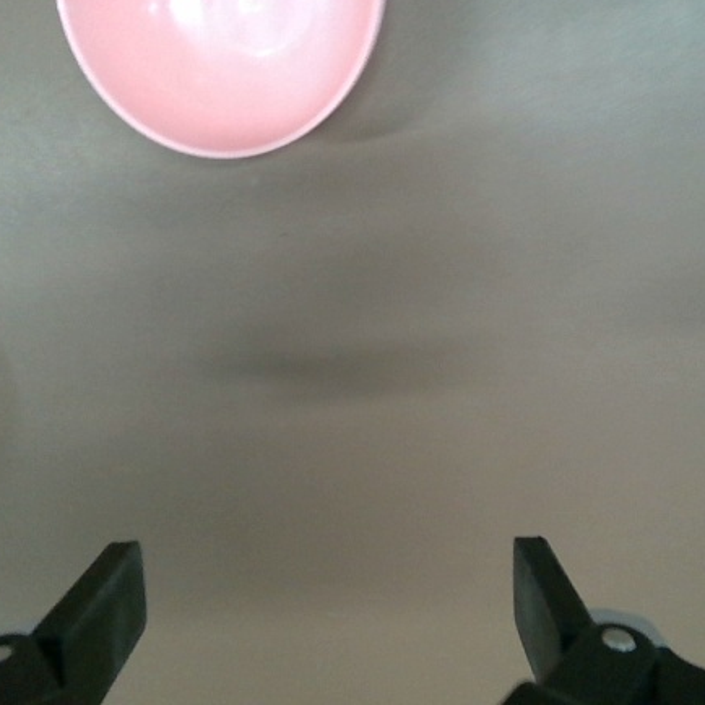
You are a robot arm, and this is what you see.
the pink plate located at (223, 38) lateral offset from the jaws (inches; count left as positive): 2
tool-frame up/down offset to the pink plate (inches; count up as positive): 7
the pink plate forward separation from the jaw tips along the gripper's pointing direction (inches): 6
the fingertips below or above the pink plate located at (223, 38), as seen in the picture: below
